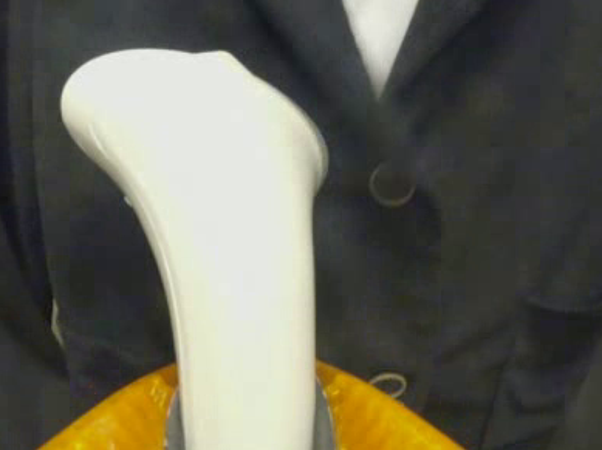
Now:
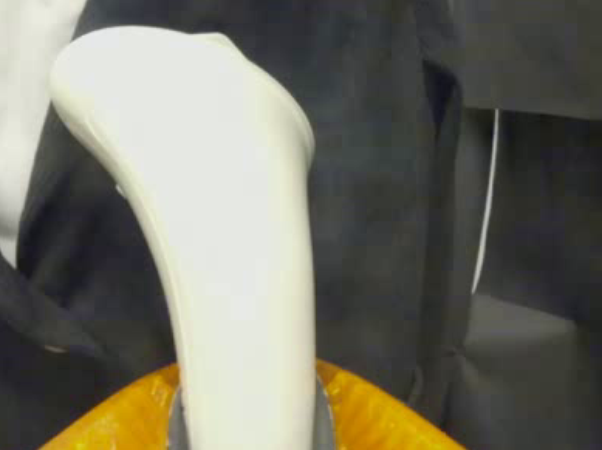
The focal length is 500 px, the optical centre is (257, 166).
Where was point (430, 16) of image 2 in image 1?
out of view
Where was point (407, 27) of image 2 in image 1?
out of view
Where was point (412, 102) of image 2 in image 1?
out of view
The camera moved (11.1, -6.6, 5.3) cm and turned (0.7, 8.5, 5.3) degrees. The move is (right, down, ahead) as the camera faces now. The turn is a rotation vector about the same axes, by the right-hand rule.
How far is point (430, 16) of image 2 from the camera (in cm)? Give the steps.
In image 1: out of view, so can't triangulate
Estimated depth ~ 21.6 cm
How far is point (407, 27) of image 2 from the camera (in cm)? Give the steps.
In image 1: out of view, so can't triangulate
Estimated depth ~ 20.9 cm
